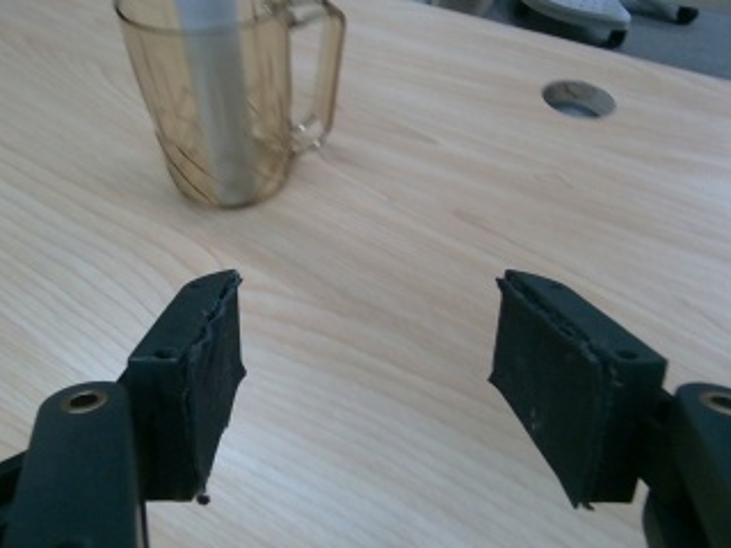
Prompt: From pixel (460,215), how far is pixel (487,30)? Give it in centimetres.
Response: 23.2 centimetres

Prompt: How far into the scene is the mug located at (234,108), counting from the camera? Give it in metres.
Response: 0.228 metres

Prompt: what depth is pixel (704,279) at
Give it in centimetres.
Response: 25.9 centimetres

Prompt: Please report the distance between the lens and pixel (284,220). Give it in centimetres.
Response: 26.8 centimetres

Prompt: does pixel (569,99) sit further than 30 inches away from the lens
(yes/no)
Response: No

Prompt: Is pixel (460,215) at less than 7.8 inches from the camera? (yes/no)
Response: No

